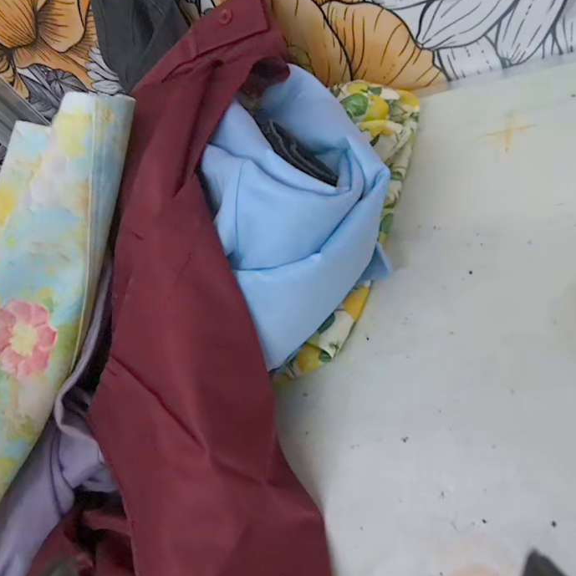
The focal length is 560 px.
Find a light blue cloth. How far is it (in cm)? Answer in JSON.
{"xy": [298, 231], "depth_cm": 28.1}
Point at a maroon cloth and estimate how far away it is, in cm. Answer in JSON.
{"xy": [204, 565], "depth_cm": 25.9}
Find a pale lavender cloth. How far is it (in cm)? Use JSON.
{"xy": [64, 464], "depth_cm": 33.8}
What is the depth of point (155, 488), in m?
0.277
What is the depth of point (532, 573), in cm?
8.6
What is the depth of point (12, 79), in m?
0.644
